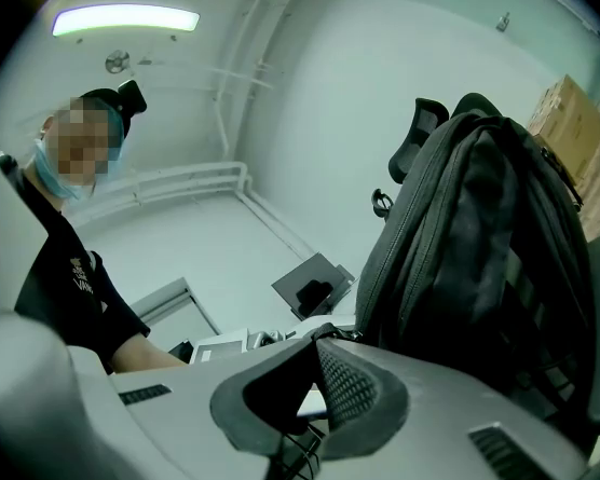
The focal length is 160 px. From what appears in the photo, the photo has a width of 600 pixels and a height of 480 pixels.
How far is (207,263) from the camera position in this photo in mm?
1410

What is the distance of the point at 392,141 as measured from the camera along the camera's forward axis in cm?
124.3

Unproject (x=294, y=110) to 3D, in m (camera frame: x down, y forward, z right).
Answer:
(-1.599, 1.766, -0.100)

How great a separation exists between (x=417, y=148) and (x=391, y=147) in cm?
97.2

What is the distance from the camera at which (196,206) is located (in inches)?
75.23

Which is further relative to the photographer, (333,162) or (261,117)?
(261,117)

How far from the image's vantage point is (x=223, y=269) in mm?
1432

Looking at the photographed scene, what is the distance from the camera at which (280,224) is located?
2.10m

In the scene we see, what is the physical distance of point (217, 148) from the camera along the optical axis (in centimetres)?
236.5

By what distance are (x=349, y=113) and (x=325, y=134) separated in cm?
32.7

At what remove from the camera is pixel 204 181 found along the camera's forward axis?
190.3 cm

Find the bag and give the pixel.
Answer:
(474, 247)

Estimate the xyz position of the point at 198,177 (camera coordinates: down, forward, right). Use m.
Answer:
(-0.852, 1.981, -1.364)

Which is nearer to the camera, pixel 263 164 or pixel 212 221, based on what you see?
pixel 212 221

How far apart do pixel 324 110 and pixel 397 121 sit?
79.2 centimetres

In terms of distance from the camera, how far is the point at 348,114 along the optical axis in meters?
1.41

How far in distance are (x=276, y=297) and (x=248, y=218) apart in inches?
44.28

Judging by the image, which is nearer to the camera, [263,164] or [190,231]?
[190,231]
